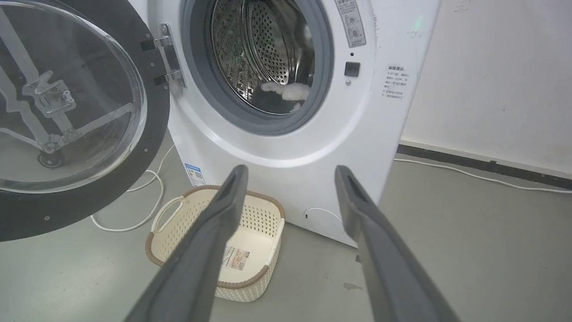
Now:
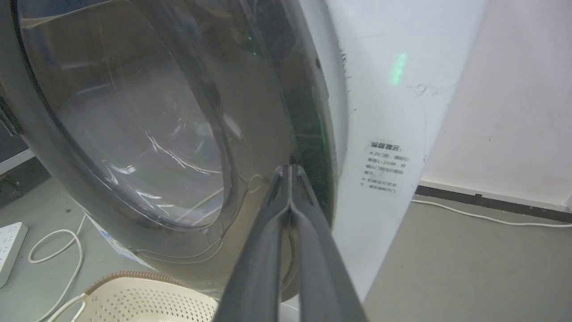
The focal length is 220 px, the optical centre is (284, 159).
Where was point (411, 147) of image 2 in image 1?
[409, 68]
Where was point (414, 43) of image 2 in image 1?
[409, 10]
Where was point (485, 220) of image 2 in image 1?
[497, 184]
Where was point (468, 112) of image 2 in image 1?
[484, 84]
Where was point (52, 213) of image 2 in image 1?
hidden
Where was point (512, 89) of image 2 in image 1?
[524, 63]
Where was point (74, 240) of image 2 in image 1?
[155, 177]
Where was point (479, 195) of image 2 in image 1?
[493, 161]
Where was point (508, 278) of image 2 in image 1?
[511, 226]
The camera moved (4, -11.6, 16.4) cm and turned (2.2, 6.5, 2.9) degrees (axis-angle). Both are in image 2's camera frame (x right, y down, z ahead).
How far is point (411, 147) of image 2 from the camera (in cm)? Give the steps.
In image 1: (409, 68)
Lens distortion: small
With the camera's turn undone = (409, 68) rotated by (-2.2, -6.5, -2.9) degrees = (372, 77)
Shift in y = 77 - 147 = -70 px
Pixels from centre = 77 - 159 = -82 px
Depth = (focal length * move down - pixels from centre * move ahead) / shift = (220 * (-11.6) - (-82) * 16.4) / (-70) = (-2552 - (-1344.8)) / (-70) = -1207.2 / (-70) = 17.2 cm
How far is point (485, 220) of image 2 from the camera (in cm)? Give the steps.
In image 1: (497, 184)
Lens distortion: too large to triangulate
Depth by eye ~ 69.2 cm
